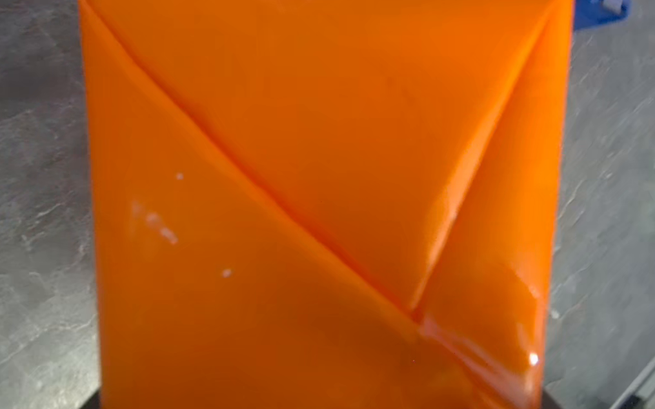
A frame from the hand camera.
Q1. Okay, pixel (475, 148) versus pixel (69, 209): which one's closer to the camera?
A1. Closer: pixel (475, 148)

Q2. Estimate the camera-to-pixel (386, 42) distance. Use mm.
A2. I'd estimate 61 mm.

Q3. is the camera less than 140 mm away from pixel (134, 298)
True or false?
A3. True

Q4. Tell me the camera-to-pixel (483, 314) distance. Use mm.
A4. Pixel (483, 314) sits about 71 mm away.

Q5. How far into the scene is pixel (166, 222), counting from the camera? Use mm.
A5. Roughly 64 mm from the viewpoint.

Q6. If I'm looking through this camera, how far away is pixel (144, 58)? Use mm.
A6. The camera is 60 mm from pixel (144, 58).

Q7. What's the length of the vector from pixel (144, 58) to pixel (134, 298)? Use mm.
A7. I'd say 34 mm.

